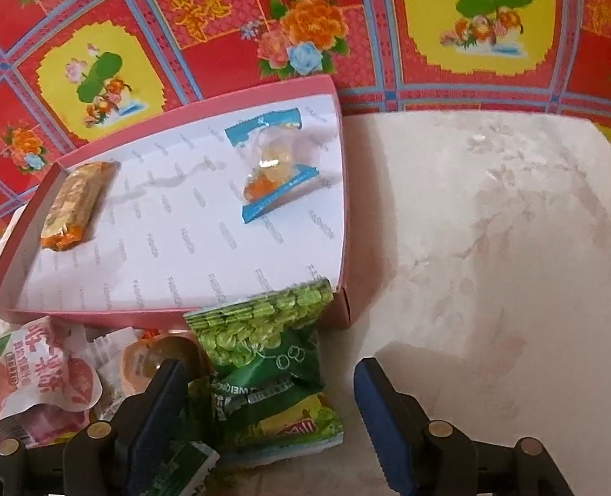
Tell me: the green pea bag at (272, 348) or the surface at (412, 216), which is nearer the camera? The green pea bag at (272, 348)
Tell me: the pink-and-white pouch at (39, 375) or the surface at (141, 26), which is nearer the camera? The pink-and-white pouch at (39, 375)
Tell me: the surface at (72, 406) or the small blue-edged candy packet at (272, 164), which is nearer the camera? The surface at (72, 406)
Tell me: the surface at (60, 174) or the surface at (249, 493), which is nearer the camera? The surface at (249, 493)
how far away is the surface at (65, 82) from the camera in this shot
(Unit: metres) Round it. Roughly 0.20 meters
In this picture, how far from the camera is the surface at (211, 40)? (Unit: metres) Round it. Roughly 0.19 meters
